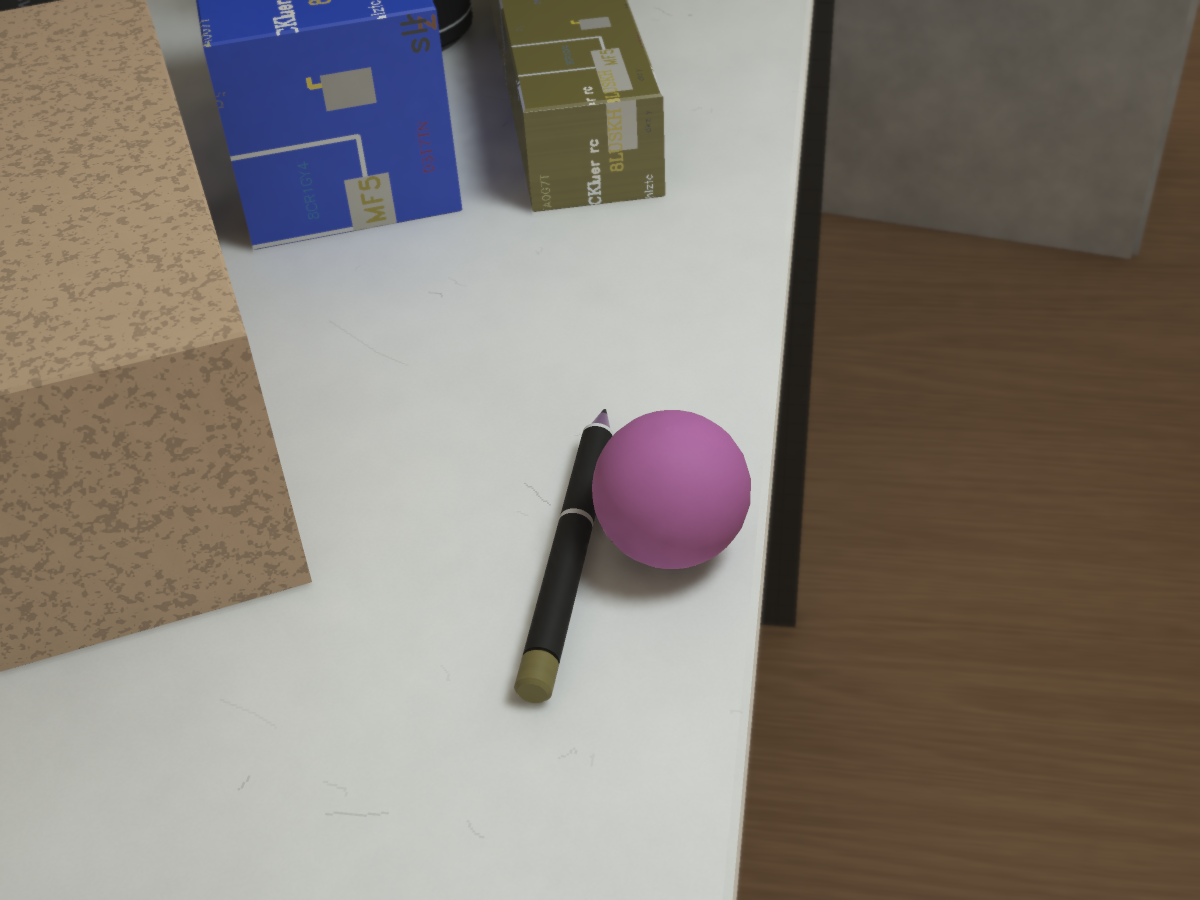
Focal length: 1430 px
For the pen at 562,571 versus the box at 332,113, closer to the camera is the pen.
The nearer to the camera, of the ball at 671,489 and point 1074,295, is the ball at 671,489.
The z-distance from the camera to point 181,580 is 35.2 cm.
